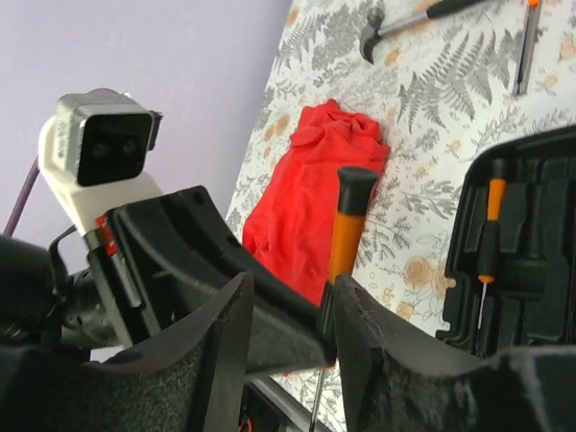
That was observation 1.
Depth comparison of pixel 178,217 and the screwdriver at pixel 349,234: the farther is pixel 178,217.
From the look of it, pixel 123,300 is 21 centimeters from the camera.
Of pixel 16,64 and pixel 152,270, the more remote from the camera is pixel 16,64.
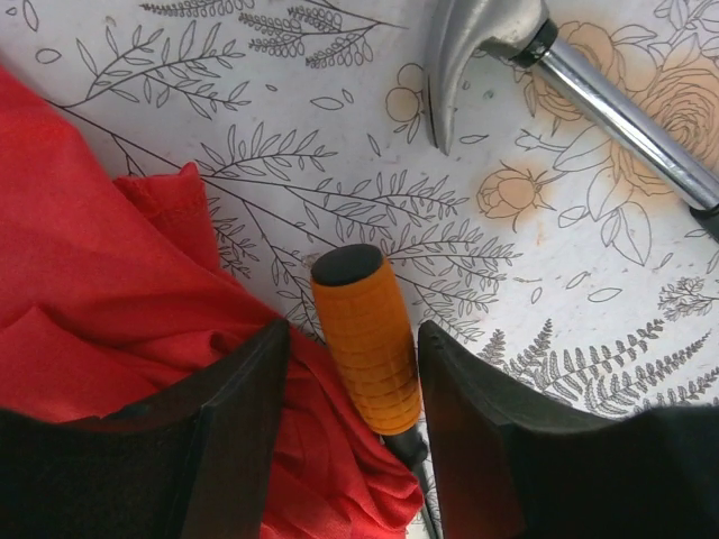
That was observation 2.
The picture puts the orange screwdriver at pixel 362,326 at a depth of 12 centimeters.
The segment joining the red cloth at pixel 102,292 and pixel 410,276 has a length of 9 centimeters.
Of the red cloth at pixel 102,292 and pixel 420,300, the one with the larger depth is pixel 420,300.
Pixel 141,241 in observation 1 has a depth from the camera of 19 centimeters.
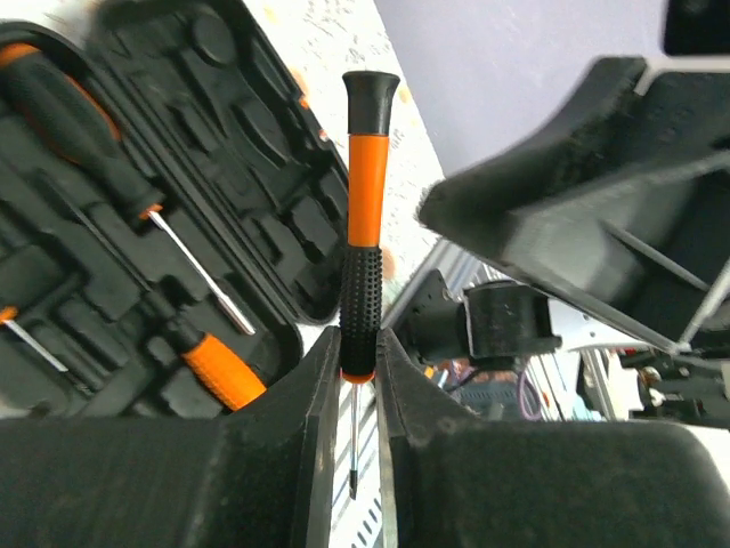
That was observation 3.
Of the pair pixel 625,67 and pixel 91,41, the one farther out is pixel 91,41.
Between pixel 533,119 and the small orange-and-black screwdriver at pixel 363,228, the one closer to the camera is the small orange-and-black screwdriver at pixel 363,228.
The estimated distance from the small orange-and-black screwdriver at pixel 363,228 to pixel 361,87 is 4 centimeters.
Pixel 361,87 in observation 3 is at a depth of 12 centimeters.
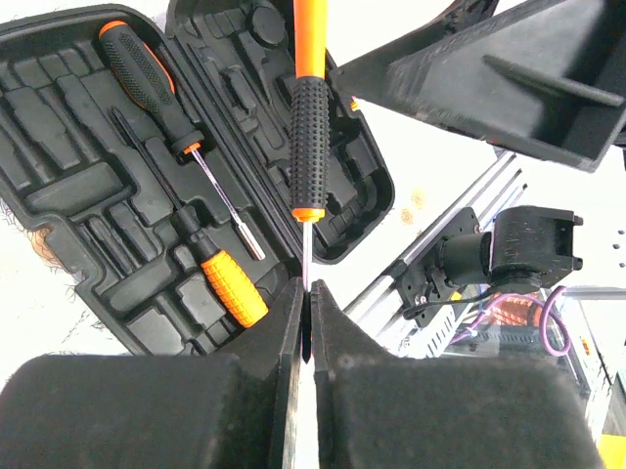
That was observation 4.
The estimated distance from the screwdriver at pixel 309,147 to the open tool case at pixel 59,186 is 20 centimeters.
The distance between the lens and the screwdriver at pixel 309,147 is 12 centimeters.
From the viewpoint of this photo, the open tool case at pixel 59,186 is 24 centimeters away.
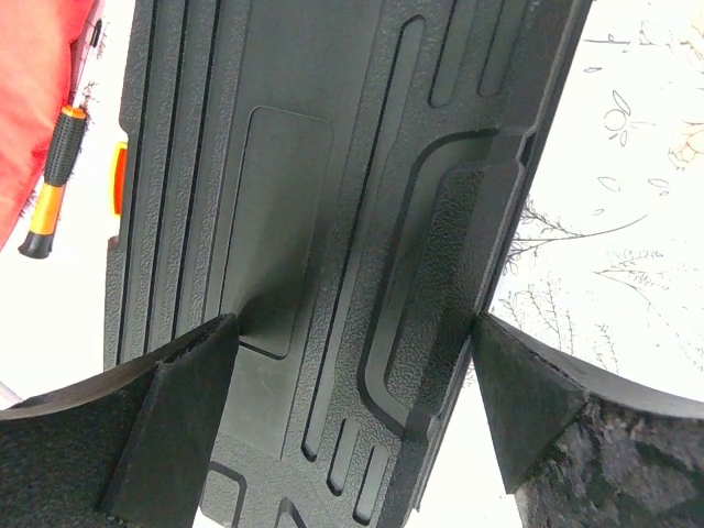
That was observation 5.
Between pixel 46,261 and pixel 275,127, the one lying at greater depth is pixel 46,261.
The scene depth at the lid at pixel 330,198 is 13 centimeters.
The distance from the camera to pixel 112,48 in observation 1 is 69 centimeters.
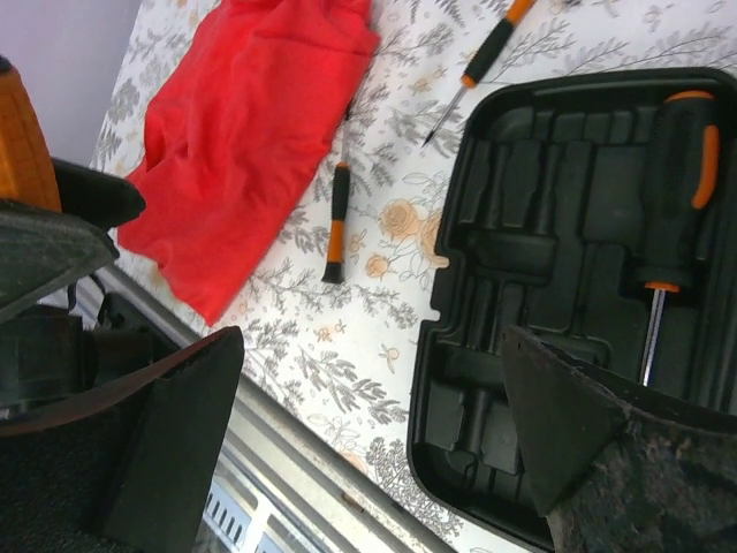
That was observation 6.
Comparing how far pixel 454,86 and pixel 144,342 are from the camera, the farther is pixel 144,342.
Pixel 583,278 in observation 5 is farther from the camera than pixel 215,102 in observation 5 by 4 centimeters.
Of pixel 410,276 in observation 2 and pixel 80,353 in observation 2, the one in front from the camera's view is pixel 80,353 in observation 2.
